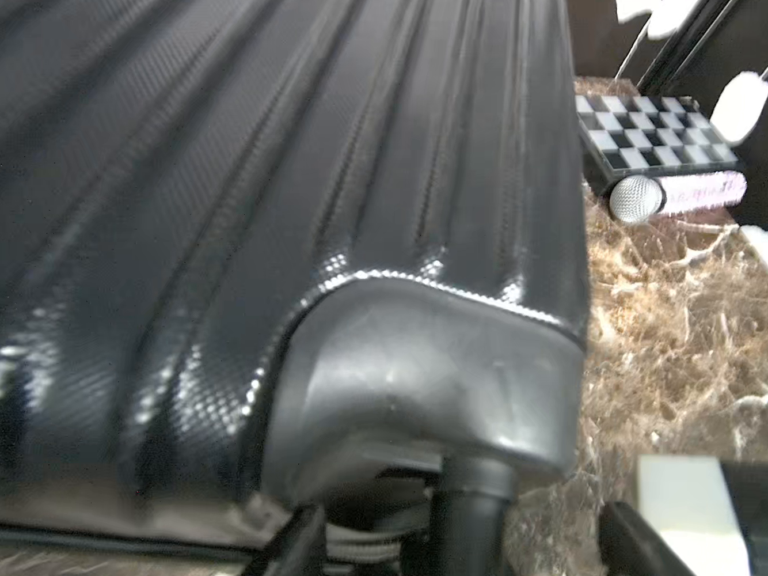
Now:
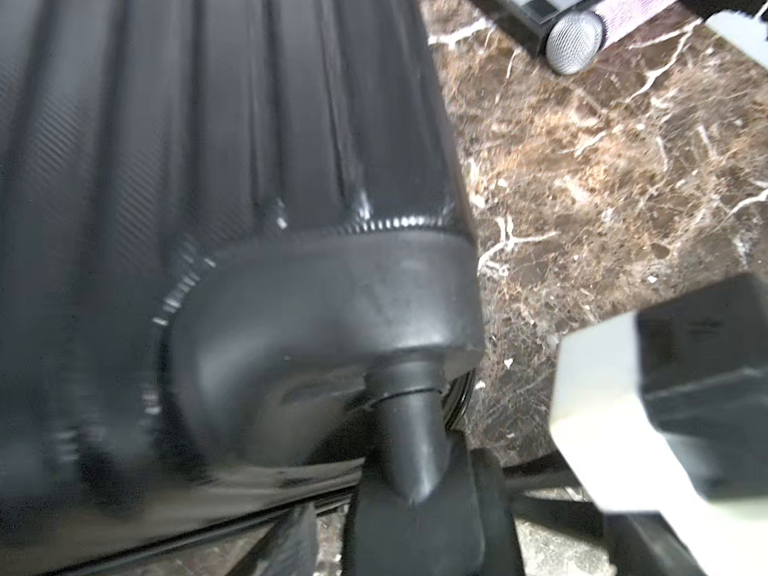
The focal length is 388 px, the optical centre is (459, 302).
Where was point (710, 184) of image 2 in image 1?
[722, 368]
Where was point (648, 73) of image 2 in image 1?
[688, 250]
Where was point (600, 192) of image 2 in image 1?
[626, 334]
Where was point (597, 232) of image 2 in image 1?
[615, 371]
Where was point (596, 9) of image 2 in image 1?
[661, 181]
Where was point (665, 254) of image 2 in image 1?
[671, 417]
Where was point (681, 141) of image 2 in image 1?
[704, 320]
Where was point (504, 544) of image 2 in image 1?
moved
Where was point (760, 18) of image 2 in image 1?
out of view
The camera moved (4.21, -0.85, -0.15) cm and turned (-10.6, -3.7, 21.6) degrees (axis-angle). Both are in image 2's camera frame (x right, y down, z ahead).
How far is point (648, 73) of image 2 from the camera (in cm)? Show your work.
Same point in image 1: (688, 250)
Lens distortion: small, but non-square pixels can throw off triangulation
Depth: about 43.8 cm
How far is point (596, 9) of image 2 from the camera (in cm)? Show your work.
Same point in image 1: (661, 181)
Lens distortion: small, but non-square pixels can throw off triangulation
Depth: about 40.6 cm
